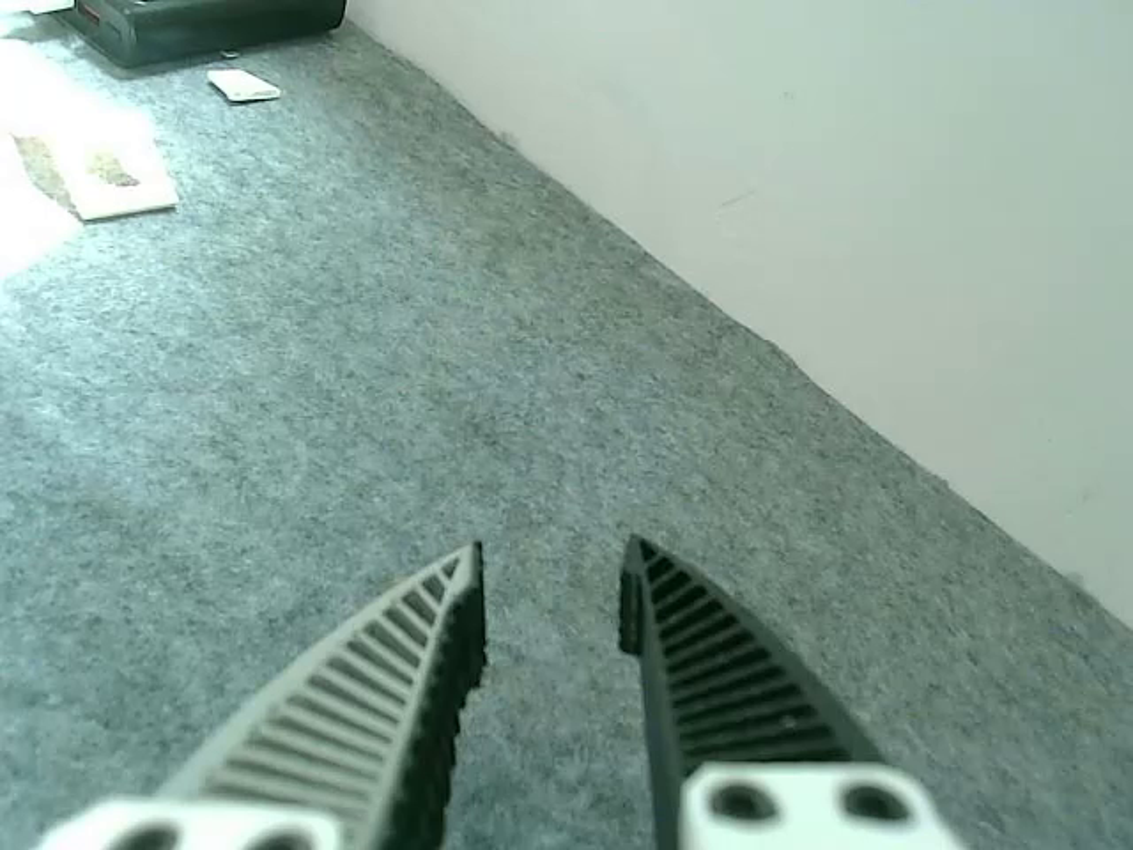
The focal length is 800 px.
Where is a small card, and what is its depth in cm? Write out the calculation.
Position in the image: (245, 85)
Edges: (213, 86), (273, 86)
Apparent size = 273 − 213 = 60 px
Physical size ≈ 2.9 cm
Depth = focal length × physical size ÷ apparent size = 800 × 2.9 ÷ 60 = 38.7 cm
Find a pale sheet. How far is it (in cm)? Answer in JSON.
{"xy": [96, 172], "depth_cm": 30.8}
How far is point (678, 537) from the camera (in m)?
0.31
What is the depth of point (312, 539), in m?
0.24
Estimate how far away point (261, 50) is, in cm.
41.5
